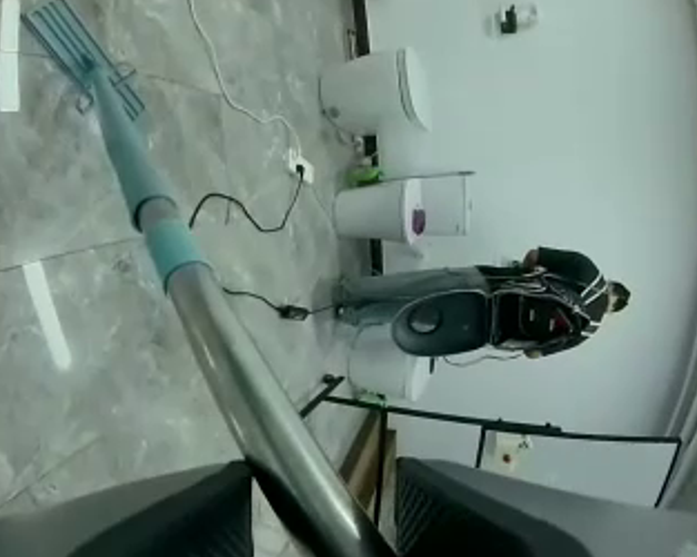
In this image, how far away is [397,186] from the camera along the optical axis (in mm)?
1748

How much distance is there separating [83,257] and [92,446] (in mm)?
406

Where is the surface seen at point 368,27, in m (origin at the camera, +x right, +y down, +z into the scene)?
(0.169, -1.822, 2.162)

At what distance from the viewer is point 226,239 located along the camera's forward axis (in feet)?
3.254

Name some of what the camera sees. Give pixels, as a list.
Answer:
- flat mop [261,417]

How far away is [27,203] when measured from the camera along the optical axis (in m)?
0.447

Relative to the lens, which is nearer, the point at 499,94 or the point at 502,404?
the point at 499,94

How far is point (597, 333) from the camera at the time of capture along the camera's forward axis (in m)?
2.129

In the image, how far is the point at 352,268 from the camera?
214.1 cm

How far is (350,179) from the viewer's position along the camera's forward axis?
2.018 metres

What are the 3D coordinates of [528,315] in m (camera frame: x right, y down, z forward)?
(0.842, 0.162, 1.474)

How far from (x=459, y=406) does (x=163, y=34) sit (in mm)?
2899

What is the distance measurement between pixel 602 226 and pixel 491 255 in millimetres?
796

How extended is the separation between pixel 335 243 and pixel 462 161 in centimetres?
110.8

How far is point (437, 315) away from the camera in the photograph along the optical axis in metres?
1.628

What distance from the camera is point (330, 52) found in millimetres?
1755

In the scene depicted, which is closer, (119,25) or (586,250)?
(119,25)
